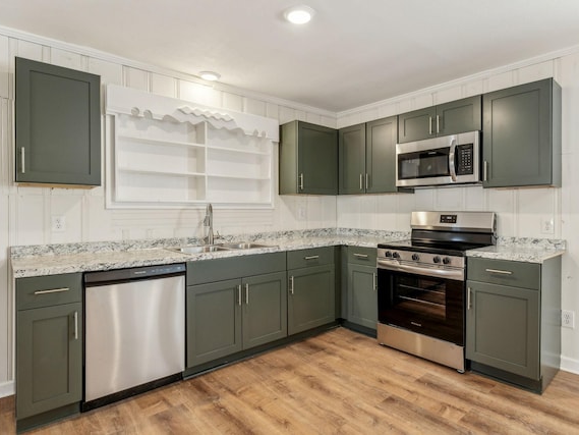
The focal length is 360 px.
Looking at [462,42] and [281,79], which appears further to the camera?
[281,79]

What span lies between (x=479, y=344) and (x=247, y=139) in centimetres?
272

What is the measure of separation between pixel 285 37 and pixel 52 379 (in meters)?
2.58

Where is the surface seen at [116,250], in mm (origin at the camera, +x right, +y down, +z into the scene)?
(-1346, 253, 2834)

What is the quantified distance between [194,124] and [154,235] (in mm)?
1043

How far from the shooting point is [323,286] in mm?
3537

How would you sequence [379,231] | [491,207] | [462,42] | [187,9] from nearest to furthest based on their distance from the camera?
[187,9], [462,42], [491,207], [379,231]

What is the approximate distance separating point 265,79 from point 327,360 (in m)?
2.53

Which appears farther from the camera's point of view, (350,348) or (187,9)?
(350,348)

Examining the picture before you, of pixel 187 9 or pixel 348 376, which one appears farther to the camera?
pixel 348 376

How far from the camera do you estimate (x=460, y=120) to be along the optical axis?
3.02 metres

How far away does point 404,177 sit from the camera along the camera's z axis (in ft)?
11.2

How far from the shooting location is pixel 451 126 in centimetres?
308

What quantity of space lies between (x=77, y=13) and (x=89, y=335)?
1.95m

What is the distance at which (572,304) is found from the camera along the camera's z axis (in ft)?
8.83

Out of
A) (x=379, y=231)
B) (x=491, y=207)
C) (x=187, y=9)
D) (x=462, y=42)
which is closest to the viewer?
(x=187, y=9)

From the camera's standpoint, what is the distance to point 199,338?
2671 millimetres

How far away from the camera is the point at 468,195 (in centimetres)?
326

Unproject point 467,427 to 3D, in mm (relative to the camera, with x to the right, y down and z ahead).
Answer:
(1005, 1183, 2028)

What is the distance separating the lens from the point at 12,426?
6.80ft

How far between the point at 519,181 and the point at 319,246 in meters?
1.72

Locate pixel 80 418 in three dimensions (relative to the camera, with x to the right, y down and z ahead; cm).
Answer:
(-123, 119, 216)

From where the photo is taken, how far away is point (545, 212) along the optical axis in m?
2.80
